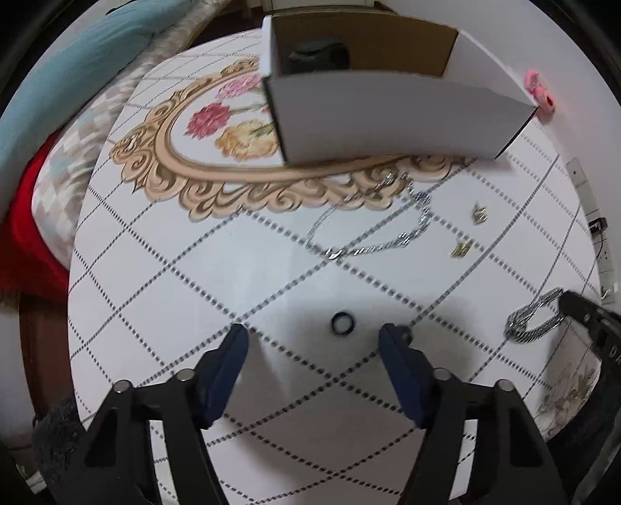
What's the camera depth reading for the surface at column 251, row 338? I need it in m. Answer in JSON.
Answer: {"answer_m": 0.125}
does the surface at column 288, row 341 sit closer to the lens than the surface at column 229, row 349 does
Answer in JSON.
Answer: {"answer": false}
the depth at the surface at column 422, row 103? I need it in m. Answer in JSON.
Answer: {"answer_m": 0.097}
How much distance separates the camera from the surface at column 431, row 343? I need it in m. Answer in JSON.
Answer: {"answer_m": 0.118}
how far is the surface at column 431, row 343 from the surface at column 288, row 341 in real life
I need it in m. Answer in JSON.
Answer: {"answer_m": 0.081}
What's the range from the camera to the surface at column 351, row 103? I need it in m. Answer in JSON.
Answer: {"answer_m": 0.099}
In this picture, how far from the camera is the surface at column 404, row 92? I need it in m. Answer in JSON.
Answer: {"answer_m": 0.090}
